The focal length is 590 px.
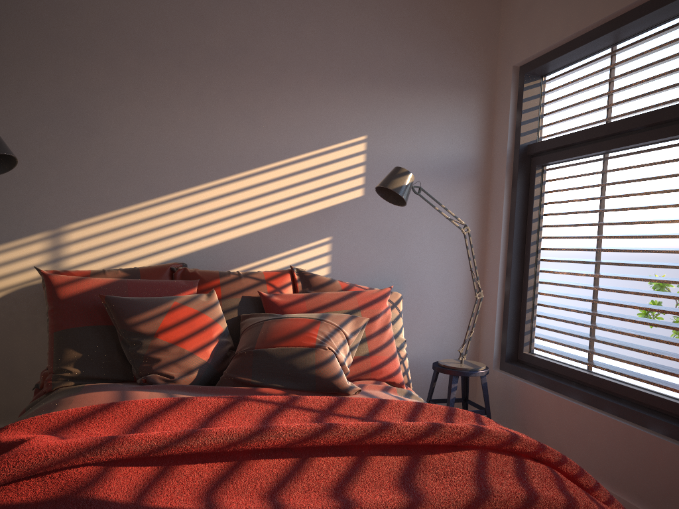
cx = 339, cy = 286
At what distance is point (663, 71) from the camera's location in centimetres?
276

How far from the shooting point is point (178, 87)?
11.0 feet

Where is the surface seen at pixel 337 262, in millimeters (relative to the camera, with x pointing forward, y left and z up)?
(3690, 15, 155)

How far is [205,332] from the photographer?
2.76m

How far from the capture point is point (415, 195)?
3794mm

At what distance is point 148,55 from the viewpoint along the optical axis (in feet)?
10.9

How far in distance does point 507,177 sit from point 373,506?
276 centimetres

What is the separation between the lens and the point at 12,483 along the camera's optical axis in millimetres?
1465

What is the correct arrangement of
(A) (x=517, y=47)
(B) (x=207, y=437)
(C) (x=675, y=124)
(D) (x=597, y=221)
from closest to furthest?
(B) (x=207, y=437) → (C) (x=675, y=124) → (D) (x=597, y=221) → (A) (x=517, y=47)

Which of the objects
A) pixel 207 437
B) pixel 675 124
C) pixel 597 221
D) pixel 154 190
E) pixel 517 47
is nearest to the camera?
pixel 207 437

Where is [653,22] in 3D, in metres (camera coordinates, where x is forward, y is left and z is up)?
(2.78, -1.49, 1.25)

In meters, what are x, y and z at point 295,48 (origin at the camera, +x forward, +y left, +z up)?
(3.52, 0.26, 1.43)

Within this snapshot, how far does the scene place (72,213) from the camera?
10.7ft

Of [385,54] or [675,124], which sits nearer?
[675,124]

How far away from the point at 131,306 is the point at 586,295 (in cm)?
237

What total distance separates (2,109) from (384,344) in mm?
2387

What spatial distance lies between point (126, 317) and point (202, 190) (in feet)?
3.54

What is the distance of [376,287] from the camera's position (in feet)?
12.4

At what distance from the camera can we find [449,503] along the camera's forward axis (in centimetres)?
153

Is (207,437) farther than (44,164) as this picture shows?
No

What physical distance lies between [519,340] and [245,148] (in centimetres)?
209

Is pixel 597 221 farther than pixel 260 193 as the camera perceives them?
No

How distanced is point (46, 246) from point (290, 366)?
167cm
